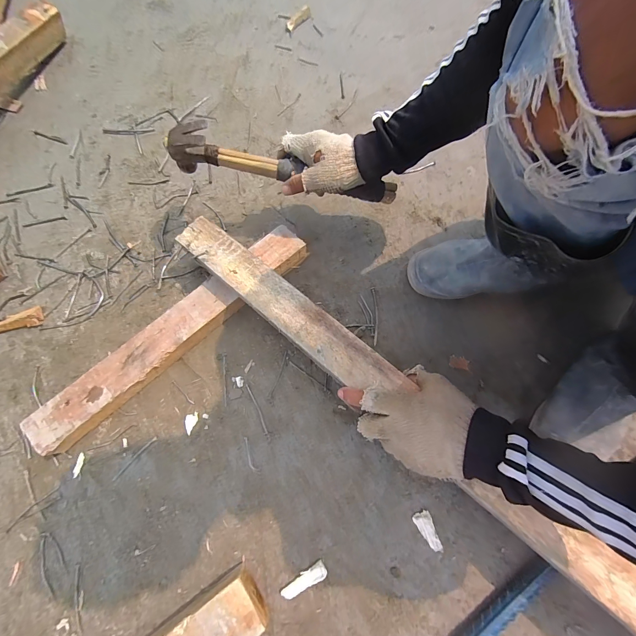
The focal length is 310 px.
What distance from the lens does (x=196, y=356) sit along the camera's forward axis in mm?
478

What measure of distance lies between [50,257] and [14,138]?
29.9cm

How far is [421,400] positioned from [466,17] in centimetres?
97.7

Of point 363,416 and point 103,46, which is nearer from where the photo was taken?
point 363,416

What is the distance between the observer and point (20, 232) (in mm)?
540

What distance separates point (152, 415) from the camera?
1.478 ft

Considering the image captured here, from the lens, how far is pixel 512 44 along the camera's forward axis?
0.188m

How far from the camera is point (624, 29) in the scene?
0.443 feet

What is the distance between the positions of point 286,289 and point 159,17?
0.764 meters

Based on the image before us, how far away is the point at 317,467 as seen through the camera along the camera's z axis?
440 mm

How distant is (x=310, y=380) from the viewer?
0.474 metres

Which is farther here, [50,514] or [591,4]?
[50,514]

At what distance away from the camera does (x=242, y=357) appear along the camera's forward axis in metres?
0.480

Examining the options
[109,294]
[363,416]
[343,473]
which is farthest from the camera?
[109,294]

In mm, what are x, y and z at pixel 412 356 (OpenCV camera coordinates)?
(151, 61, 494)

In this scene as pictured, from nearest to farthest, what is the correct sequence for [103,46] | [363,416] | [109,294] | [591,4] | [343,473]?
[591,4] → [363,416] → [343,473] → [109,294] → [103,46]

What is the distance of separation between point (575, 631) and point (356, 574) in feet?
0.922

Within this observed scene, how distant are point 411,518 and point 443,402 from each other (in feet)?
0.650

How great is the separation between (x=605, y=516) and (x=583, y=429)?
23.5cm

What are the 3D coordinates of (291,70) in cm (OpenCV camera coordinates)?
(-5.9, -55.1, 68.8)

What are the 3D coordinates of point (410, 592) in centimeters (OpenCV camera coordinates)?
(11.9, 35.4, 40.0)

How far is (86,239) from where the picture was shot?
0.540 meters

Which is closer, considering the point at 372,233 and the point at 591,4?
the point at 591,4
